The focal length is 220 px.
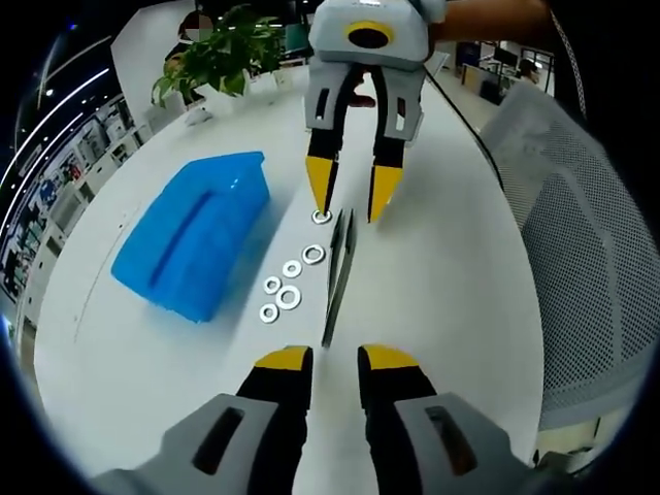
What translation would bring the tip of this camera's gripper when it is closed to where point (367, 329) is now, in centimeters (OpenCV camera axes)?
(1.9, -0.4, 2.3)

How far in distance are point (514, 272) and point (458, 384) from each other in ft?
0.371

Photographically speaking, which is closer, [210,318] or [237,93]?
[210,318]

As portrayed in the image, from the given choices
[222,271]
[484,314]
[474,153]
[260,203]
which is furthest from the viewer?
[474,153]

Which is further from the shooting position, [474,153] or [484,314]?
[474,153]

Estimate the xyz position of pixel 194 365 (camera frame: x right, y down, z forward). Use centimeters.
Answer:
(-11.0, 9.2, 12.6)

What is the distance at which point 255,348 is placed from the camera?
0.136 metres

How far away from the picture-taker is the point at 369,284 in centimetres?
15.9

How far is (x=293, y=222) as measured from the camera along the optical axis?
0.204 m

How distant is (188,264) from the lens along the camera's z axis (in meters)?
0.119

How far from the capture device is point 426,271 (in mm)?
160

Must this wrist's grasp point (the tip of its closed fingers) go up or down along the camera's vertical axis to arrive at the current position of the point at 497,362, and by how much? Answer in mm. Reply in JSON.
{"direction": "down", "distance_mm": 24}

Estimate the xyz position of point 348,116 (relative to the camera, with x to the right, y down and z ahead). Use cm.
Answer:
(2.6, -25.6, 36.7)

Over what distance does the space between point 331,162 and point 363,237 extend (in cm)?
7.0

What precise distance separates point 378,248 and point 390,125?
0.098m

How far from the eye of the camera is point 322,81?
0.123 m

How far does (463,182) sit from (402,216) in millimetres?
109

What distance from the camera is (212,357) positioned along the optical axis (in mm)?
131

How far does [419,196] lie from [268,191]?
0.529 feet

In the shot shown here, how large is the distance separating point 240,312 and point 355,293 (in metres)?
0.089

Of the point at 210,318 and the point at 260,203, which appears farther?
the point at 260,203

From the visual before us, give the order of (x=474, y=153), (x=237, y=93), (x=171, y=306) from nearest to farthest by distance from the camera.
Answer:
1. (x=171, y=306)
2. (x=474, y=153)
3. (x=237, y=93)

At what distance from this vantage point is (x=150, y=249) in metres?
0.172

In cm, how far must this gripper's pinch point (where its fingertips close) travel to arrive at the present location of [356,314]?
3.5

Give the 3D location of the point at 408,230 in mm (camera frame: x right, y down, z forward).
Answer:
(66, -16, 186)

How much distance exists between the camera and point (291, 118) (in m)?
0.388

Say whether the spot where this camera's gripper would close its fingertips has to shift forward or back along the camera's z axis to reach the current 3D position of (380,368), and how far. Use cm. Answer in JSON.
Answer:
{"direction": "back", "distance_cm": 3.0}
